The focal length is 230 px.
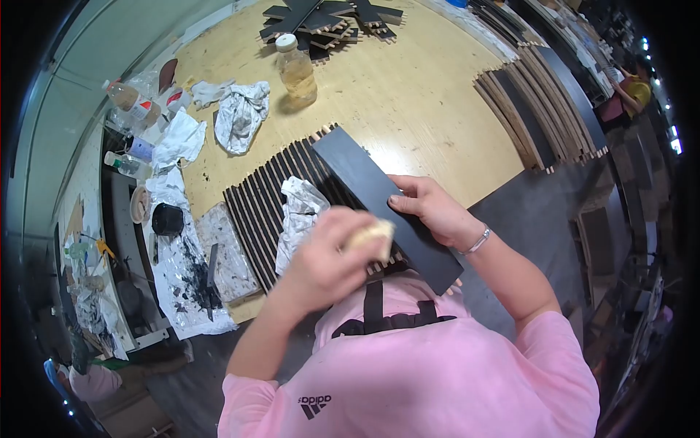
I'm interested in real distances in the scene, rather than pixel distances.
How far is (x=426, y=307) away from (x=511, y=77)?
61.7 centimetres

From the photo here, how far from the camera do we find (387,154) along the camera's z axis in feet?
1.602

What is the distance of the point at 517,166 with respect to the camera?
46.7 centimetres

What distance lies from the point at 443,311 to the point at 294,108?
1.833ft

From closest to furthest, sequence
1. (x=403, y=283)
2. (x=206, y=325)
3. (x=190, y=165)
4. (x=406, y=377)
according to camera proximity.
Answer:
(x=406, y=377)
(x=403, y=283)
(x=206, y=325)
(x=190, y=165)

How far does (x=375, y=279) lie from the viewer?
16.56 inches

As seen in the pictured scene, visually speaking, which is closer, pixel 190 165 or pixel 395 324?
pixel 395 324

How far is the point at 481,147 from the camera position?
48.1 cm

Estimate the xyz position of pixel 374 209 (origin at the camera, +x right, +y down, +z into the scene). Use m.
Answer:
(0.035, -0.004, 0.300)

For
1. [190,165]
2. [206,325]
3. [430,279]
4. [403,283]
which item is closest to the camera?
[430,279]

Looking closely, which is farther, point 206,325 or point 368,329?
point 206,325

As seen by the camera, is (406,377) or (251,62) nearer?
(406,377)

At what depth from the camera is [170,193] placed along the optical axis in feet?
1.688

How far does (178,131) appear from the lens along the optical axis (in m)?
0.505

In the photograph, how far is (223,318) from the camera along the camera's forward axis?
46.9cm

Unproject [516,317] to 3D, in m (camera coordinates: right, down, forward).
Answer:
(0.257, 0.160, 0.242)

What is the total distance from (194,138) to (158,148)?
0.492ft

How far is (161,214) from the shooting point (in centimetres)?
45.9

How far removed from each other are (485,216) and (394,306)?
1.296 meters

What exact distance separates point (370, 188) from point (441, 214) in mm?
103

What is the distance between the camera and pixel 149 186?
0.505 metres

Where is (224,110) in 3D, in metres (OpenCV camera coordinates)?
(-0.316, -0.262, 0.466)

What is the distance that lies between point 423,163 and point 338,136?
0.247 m
